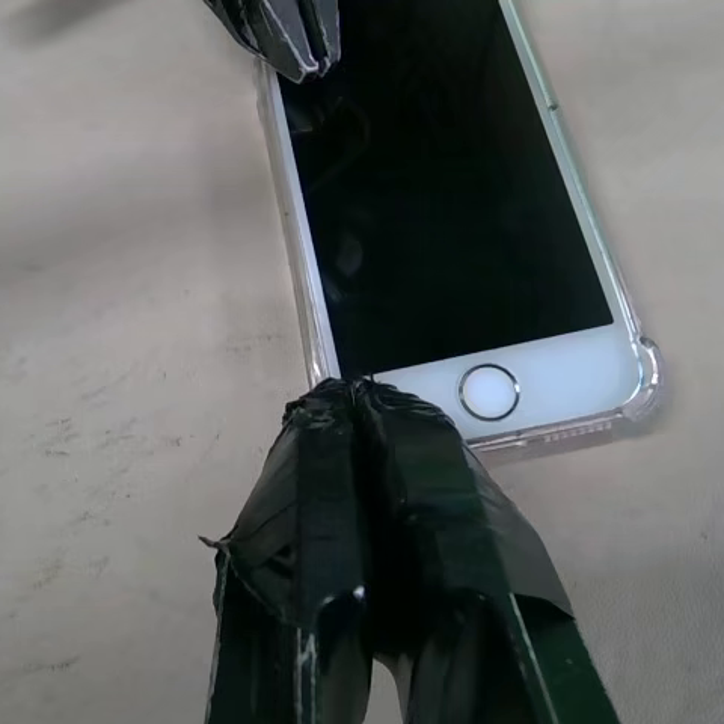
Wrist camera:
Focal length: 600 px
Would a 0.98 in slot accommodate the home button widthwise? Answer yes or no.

Yes

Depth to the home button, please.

~4.1 in

